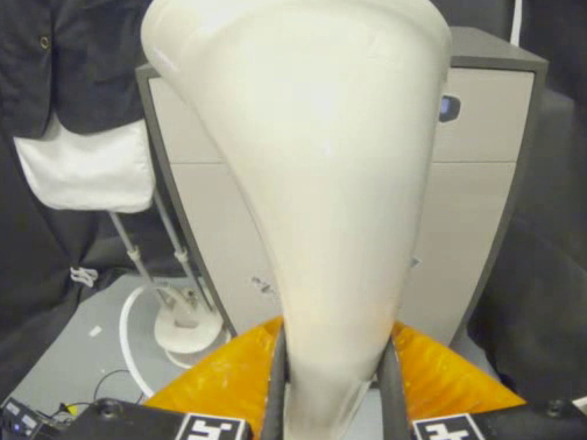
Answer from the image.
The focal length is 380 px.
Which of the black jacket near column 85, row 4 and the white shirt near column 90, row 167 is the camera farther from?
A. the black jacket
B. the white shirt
B
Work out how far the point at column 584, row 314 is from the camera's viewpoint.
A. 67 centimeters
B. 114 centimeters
A
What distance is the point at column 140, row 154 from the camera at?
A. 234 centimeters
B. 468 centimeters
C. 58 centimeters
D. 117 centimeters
C
